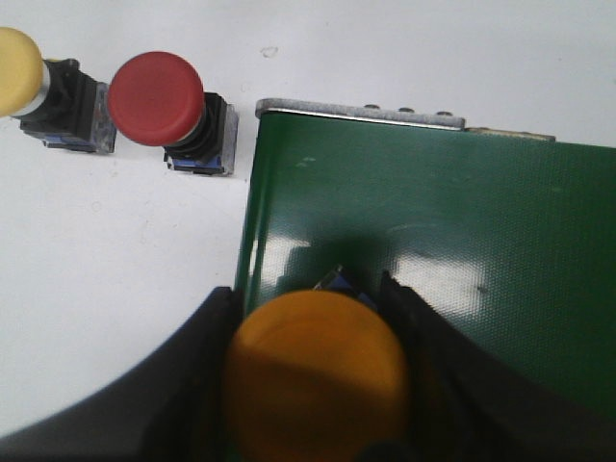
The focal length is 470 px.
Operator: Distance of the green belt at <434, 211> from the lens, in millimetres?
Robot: 175 mm
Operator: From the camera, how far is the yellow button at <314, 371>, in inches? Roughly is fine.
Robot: 4 in
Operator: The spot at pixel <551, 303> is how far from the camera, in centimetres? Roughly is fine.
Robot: 17 cm
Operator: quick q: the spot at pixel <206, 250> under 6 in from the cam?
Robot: no
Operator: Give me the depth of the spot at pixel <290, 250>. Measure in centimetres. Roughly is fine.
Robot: 18 cm
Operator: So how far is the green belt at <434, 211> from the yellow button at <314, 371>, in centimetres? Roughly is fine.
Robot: 10 cm
